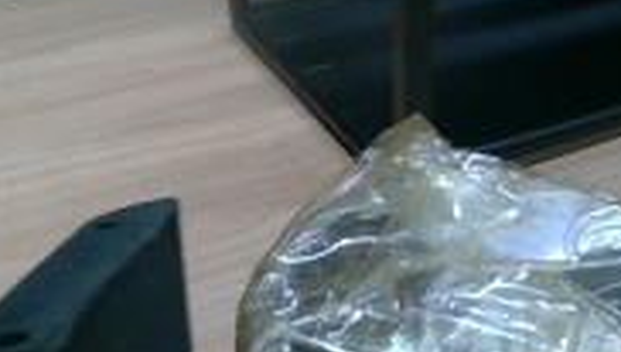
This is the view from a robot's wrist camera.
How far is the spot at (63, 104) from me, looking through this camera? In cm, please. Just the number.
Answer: 33.9
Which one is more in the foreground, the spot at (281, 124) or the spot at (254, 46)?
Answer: spot at (281, 124)
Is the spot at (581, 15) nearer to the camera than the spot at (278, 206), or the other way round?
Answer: spot at (278, 206)
